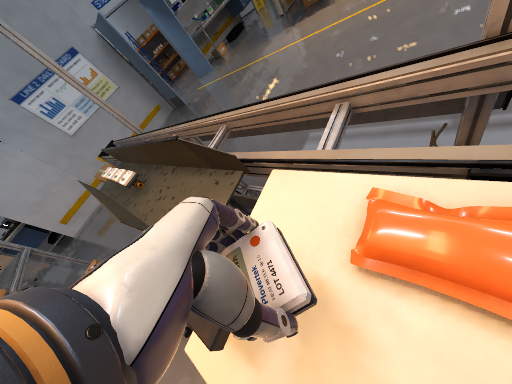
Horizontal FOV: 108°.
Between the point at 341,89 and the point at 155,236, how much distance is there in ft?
1.874

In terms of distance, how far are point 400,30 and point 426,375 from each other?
267.2 cm

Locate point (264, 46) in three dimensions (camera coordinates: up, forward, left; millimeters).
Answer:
(3019, 3889, -176)

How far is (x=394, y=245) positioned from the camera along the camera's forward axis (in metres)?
0.223

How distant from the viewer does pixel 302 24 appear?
10.969 feet

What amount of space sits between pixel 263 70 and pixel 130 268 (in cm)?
379.6

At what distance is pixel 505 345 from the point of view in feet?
0.543

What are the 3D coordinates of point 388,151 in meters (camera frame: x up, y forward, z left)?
(0.072, 0.333, -0.236)

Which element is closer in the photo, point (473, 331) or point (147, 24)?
point (473, 331)

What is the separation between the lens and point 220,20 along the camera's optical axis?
19.708ft

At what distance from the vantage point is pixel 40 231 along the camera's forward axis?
160.21 inches

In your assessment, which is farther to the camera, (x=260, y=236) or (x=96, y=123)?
(x=96, y=123)

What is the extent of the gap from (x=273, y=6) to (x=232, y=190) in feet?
23.805

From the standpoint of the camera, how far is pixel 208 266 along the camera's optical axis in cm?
9.1

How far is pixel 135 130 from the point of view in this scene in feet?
5.669

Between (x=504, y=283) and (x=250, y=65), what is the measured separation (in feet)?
14.559

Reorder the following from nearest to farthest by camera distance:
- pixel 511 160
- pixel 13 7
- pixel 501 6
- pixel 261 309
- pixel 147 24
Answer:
pixel 261 309, pixel 511 160, pixel 501 6, pixel 13 7, pixel 147 24

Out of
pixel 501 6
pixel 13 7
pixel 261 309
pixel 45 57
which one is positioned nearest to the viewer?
pixel 261 309

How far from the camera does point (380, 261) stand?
0.234 metres

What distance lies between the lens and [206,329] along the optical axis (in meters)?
0.232

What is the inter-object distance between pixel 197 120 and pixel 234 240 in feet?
3.145

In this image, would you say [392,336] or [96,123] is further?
[96,123]

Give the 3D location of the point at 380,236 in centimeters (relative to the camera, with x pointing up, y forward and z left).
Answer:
(-5.6, 23.5, -15.6)
